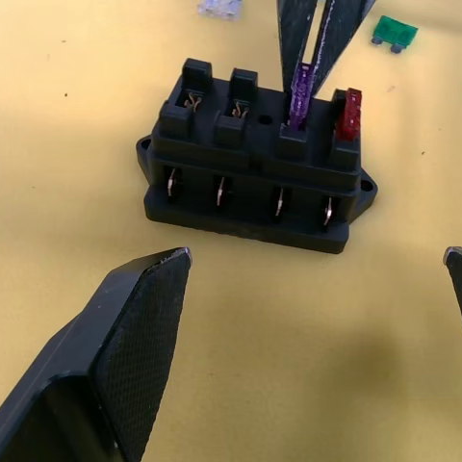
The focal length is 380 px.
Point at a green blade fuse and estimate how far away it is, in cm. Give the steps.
Location: (394, 32)
Opposite edges: (374, 27), (411, 42)
Span in the image = sqrt((411 - 374)**2 + (42 - 27)**2) = 40 px
Real span ~ 1.9 cm
Depth = focal length * real span / span in the image = 380 * 1.9 / 40 = 18.1 cm
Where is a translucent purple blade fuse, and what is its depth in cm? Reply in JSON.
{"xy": [301, 95], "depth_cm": 11.5}
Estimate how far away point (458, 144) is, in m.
0.16
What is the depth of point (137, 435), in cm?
6.7
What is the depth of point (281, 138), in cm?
10.9
